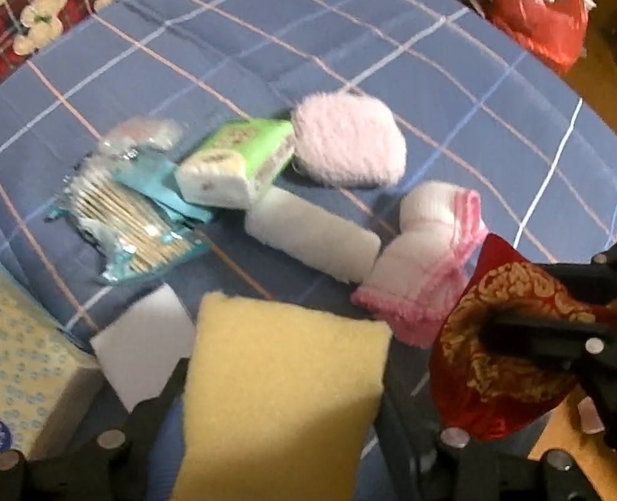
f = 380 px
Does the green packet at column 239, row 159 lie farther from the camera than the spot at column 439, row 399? Yes.
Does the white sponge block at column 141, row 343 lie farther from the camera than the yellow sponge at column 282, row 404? Yes.
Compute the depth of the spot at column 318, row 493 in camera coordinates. About 8.9 centimetres.
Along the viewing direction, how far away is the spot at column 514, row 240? About 26.3 centimetres.
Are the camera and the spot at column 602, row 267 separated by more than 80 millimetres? Yes.
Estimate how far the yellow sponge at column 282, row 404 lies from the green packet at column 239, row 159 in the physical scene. About 14.3 centimetres.
